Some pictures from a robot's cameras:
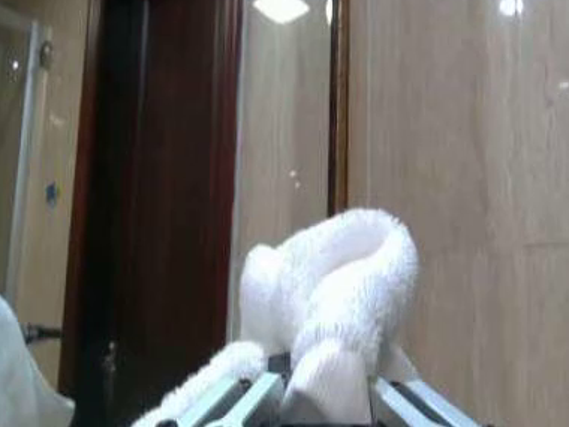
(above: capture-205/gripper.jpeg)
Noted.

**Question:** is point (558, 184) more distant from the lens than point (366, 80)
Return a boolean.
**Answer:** False

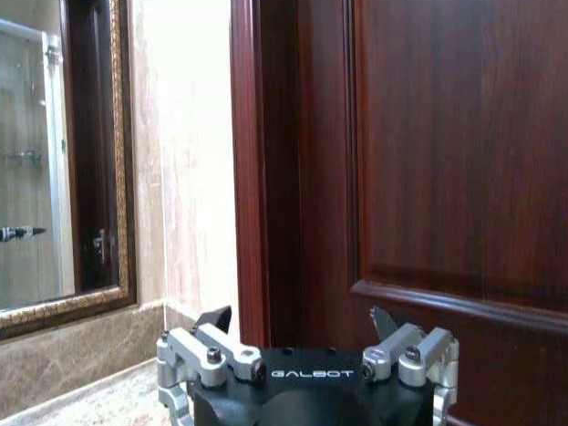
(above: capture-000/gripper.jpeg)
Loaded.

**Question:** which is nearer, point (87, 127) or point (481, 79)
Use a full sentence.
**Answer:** Point (87, 127) and point (481, 79) differ in depth, and the closer of them is point (481, 79).

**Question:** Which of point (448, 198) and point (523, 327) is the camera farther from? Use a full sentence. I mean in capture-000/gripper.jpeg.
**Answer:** Comparing point (448, 198) with point (523, 327), the object at greater depth is point (448, 198).

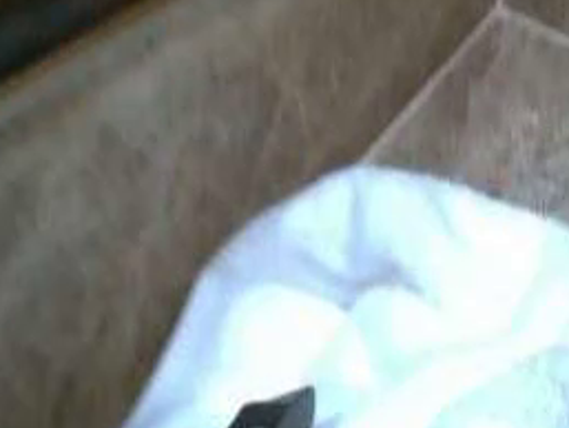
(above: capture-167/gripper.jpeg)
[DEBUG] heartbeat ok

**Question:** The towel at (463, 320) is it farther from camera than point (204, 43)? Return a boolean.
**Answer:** False

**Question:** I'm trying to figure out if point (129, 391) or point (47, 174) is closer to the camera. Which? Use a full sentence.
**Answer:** For point (129, 391) versus point (47, 174), closer to the camera is point (47, 174).

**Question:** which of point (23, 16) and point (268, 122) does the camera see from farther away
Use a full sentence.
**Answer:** Checking point (23, 16) against point (268, 122), the farther from the camera turns out to be point (268, 122).

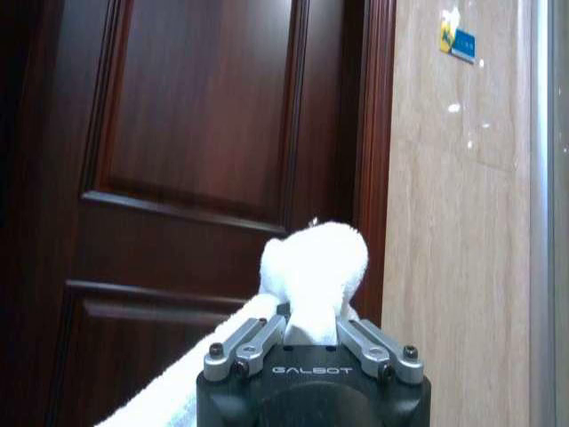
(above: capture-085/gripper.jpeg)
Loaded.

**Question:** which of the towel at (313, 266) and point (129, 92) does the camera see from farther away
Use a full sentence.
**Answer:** Of the towel at (313, 266) and point (129, 92), the camera is farther from point (129, 92).

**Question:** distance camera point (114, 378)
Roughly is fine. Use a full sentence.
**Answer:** In this image, the depth of point (114, 378) is roughly 0.6 metres.

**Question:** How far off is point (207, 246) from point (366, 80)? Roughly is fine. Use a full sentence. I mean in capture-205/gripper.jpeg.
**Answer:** A straight line from point (366, 80) to point (207, 246) would be 0.5 metres long.

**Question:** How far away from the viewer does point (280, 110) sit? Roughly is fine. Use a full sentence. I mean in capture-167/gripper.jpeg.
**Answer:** The distance from the camera to point (280, 110) comes out to 0.3 metres.

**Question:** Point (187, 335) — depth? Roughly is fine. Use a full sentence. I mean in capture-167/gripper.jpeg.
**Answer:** The camera depth at point (187, 335) is 0.3 metres.

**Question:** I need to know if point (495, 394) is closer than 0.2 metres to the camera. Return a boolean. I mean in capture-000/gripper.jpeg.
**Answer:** False

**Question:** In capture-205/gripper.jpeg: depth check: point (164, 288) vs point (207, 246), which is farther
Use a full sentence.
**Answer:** Comparing how far point (164, 288) and point (207, 246) are from the camera, the farther is point (164, 288).

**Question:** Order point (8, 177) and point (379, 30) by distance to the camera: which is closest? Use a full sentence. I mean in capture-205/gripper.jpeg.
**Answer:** Looking at point (8, 177) and point (379, 30), the camera sits closer to point (379, 30).

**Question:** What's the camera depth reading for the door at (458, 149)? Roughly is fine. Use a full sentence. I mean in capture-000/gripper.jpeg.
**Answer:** The photo places the door at (458, 149) at a depth of 0.4 metres.

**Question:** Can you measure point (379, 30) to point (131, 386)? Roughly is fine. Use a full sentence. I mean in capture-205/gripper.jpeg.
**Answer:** A straight line from point (379, 30) to point (131, 386) would be 1.1 metres long.

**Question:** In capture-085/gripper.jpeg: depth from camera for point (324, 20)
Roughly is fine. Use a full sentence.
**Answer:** The camera depth at point (324, 20) is 0.8 metres.

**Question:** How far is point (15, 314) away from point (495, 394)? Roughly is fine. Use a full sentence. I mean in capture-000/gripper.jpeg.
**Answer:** A string stretched from point (15, 314) to point (495, 394) would measure 0.9 metres.

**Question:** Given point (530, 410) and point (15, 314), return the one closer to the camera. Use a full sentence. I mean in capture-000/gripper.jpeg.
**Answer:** Between point (530, 410) and point (15, 314), the lens is nearest to point (530, 410).

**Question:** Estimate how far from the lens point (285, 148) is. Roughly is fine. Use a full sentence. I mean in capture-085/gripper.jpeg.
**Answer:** The depth of point (285, 148) is 0.7 metres.

